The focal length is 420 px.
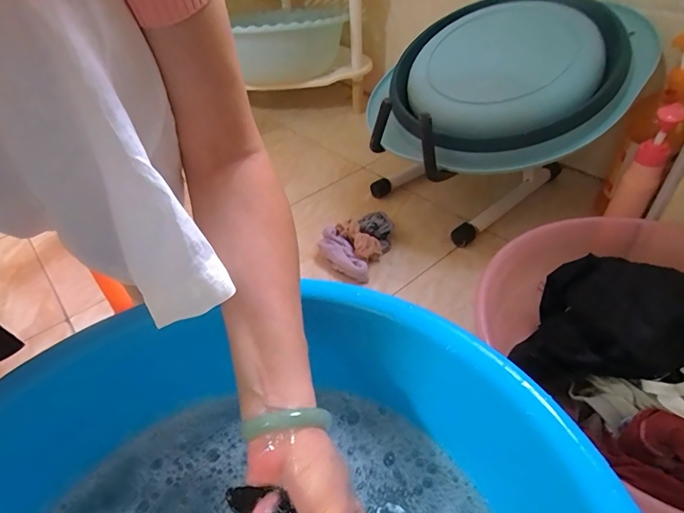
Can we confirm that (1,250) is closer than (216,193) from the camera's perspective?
No

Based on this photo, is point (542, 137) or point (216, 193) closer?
point (216, 193)

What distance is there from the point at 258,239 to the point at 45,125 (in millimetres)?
148

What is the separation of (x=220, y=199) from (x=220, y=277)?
6.4 centimetres

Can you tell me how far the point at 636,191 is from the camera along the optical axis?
0.577 meters

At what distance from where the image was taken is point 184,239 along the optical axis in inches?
10.26

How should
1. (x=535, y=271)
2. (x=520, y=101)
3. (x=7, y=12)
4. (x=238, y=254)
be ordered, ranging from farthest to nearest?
(x=520, y=101), (x=535, y=271), (x=238, y=254), (x=7, y=12)

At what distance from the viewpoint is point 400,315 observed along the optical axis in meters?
0.371

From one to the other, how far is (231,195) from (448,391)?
0.794ft

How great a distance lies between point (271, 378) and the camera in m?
0.300

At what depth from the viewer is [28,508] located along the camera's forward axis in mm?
363

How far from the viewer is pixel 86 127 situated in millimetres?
225

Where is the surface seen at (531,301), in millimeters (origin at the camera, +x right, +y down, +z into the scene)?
(248, 59, 550)

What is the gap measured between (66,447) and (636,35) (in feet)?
2.938

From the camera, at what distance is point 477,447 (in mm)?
352

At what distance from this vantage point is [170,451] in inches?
16.11

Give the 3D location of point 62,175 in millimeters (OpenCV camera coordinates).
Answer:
(-172, -50, 259)

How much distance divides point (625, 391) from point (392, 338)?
24.0 centimetres

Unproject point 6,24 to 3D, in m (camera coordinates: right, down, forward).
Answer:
(-0.150, -0.104, 0.188)

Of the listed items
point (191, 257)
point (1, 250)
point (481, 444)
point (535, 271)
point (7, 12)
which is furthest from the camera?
point (1, 250)

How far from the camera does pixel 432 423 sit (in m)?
0.385

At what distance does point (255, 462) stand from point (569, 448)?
21.0 centimetres
